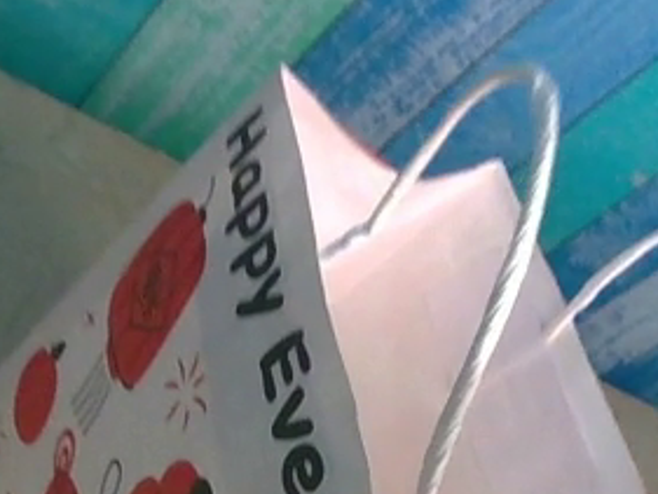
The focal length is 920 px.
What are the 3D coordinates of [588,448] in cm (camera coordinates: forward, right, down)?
(28.3, 8.2, 6.3)

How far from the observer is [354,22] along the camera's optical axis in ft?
1.916

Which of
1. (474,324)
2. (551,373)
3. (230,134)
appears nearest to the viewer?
(230,134)

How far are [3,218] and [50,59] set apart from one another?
13.2 cm

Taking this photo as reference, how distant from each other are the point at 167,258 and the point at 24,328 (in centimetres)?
22.9

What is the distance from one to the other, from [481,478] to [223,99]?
0.380m

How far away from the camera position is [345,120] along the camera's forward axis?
64.2 centimetres

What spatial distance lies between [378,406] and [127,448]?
102 millimetres

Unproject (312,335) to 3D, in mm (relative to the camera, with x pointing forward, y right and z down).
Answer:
(220, -4, 21)

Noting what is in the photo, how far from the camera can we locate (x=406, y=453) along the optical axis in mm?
330

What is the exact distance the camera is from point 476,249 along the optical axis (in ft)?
1.089

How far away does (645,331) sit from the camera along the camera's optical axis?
84.8 centimetres

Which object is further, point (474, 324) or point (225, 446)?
point (474, 324)

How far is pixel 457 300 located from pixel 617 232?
45.0cm

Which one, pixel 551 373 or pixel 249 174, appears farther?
pixel 551 373

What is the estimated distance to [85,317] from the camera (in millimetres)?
316

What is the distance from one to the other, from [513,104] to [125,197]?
0.898 ft

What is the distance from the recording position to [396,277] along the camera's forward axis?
348 millimetres

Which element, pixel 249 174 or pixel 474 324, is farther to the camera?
pixel 474 324

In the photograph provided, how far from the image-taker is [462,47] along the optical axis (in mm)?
603

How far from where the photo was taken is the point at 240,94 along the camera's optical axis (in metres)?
0.619

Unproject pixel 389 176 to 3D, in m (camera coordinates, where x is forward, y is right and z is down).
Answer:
(0.287, 0.019, -0.022)

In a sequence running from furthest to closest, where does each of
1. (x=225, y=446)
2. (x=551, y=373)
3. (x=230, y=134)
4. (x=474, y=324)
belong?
(x=474, y=324) > (x=551, y=373) > (x=230, y=134) > (x=225, y=446)
